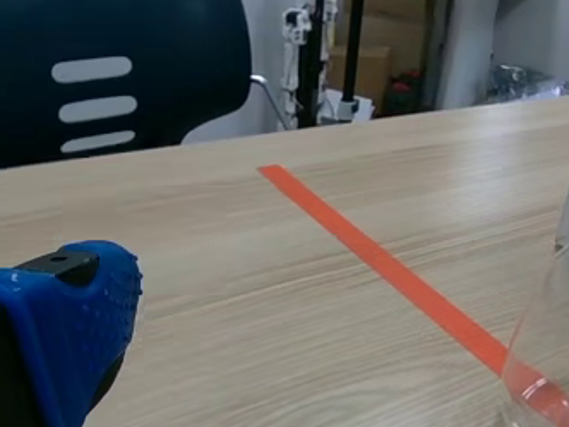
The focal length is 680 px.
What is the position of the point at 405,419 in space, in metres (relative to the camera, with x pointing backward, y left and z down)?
(-0.283, -0.052, 0.089)

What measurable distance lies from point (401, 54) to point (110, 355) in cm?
260.2

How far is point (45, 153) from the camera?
0.96 meters

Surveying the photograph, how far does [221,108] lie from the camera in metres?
1.07

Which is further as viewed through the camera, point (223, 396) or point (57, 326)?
point (223, 396)

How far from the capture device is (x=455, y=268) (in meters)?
0.40

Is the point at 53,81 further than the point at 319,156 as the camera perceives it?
Yes

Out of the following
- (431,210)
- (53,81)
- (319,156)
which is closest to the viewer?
(431,210)

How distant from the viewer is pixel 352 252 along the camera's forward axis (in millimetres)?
413

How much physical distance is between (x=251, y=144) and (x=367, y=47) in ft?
6.83

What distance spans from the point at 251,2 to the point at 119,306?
6.118 ft

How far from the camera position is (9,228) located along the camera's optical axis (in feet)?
1.37

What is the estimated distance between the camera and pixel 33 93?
90.8 cm

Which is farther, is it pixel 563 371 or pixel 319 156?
pixel 319 156

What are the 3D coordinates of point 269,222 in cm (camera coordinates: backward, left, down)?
(-44.3, 0.9, 0.6)

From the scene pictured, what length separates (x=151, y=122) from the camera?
103.2 centimetres

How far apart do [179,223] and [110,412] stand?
171 mm

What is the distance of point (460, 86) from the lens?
2.50 meters

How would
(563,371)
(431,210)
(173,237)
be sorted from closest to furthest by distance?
1. (563,371)
2. (173,237)
3. (431,210)

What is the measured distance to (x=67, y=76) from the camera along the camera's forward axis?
939 mm

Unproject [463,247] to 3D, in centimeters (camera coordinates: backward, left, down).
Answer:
(-42.4, -11.5, 2.2)

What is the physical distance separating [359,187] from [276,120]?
1.56m

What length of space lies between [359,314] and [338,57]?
209.6cm
